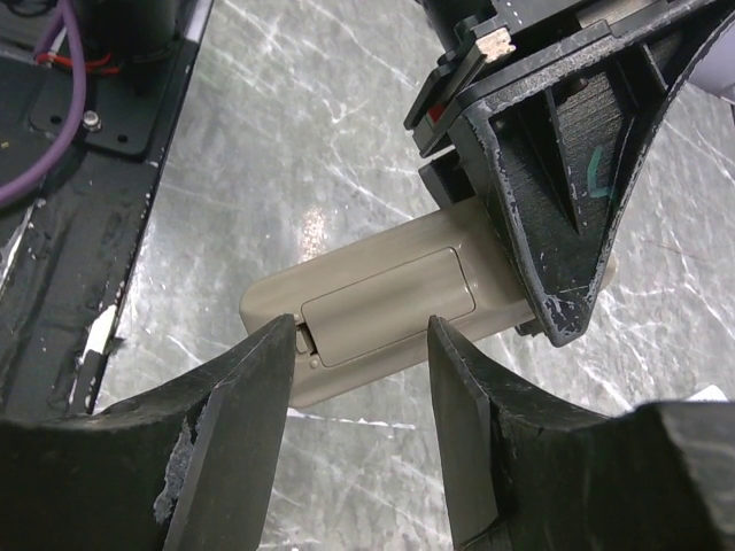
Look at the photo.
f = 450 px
What depth would a depth sensor at the camera report for the shapeless teal scribble @ column 592, row 172? Report lengths in mm.
Answer: 144
Need depth of point column 324, row 281 from the camera. Report lengths in mm.
Answer: 153
need distance point column 345, row 123 to the shapeless teal scribble @ column 592, row 172
Report lengths in mm.
Answer: 284
Estimate the distance between the camera and point column 345, row 123. Report lengths in mm.
Answer: 393
Is the distance from the camera to point column 214, row 316 smaller than the distance from the camera to point column 217, row 474?
Answer: no
